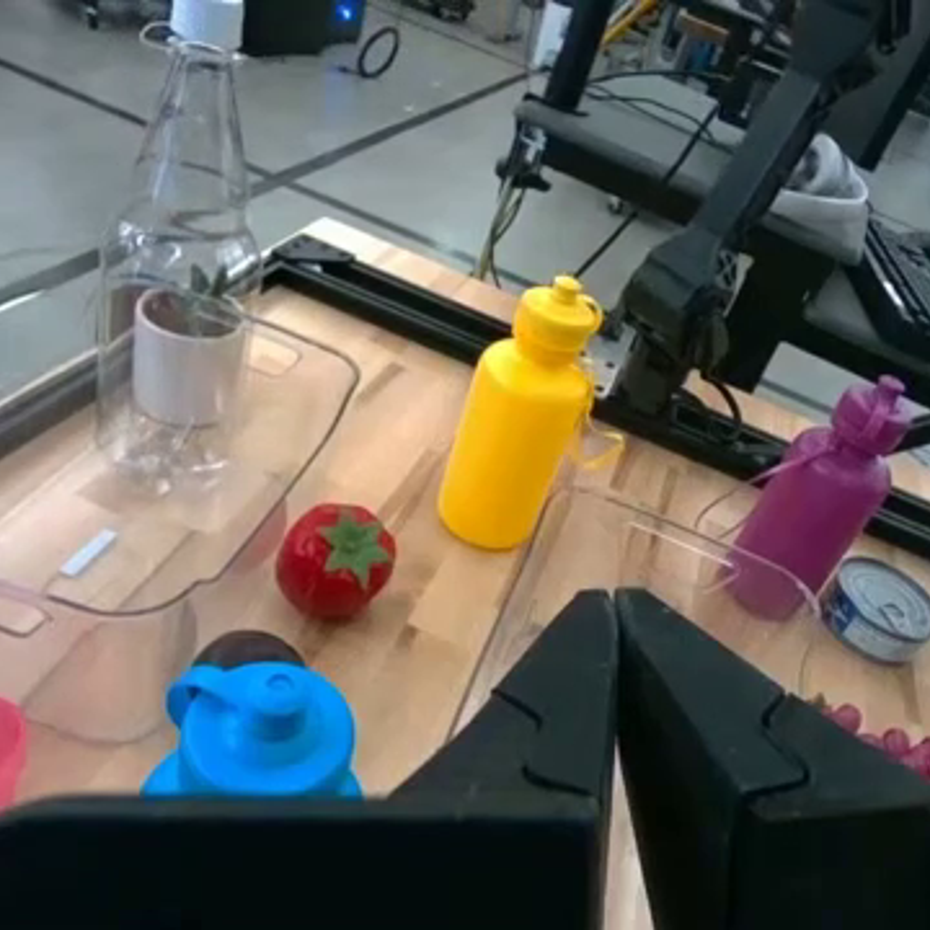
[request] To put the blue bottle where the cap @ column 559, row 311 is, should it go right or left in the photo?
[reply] right
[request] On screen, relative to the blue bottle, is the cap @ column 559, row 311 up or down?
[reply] up
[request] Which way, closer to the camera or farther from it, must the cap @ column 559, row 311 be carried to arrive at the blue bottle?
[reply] closer
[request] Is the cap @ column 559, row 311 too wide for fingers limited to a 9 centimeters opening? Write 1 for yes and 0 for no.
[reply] 0
